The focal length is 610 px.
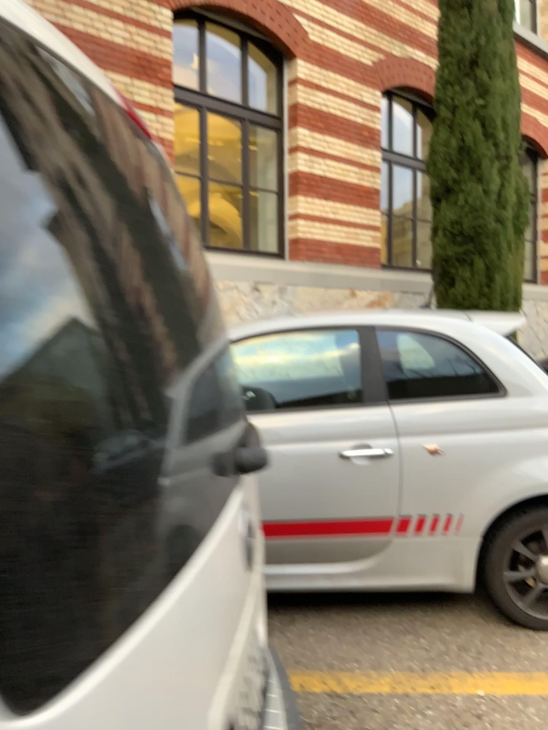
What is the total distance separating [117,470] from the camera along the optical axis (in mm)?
525

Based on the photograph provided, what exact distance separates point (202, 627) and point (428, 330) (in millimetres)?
2386

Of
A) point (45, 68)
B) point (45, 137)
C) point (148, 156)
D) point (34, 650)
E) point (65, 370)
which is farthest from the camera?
point (148, 156)

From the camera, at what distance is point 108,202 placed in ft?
2.23

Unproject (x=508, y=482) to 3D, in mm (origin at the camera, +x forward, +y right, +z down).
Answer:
(2705, 1036, 551)

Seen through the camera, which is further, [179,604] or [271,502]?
[271,502]

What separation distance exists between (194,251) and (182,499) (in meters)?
0.46

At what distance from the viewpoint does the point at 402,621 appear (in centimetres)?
278

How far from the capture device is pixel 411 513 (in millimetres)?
2744

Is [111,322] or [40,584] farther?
[111,322]

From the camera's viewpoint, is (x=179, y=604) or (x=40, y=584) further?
(x=179, y=604)

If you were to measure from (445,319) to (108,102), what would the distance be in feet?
8.13

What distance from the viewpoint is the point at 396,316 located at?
290 centimetres

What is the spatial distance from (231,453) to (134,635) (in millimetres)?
462

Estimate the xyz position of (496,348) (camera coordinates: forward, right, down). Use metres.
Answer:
(2.87, 1.05, -0.04)

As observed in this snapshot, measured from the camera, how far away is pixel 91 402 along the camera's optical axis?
501 millimetres

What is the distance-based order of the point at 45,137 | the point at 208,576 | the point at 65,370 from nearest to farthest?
1. the point at 65,370
2. the point at 45,137
3. the point at 208,576

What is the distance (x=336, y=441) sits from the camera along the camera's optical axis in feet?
9.03

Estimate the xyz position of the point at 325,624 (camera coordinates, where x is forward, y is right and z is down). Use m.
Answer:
(2.77, 0.24, 1.21)

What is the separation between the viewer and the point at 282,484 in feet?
8.95

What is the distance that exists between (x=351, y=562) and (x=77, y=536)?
8.17ft

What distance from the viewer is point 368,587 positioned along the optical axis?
2.81m

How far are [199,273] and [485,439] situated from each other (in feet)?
6.88
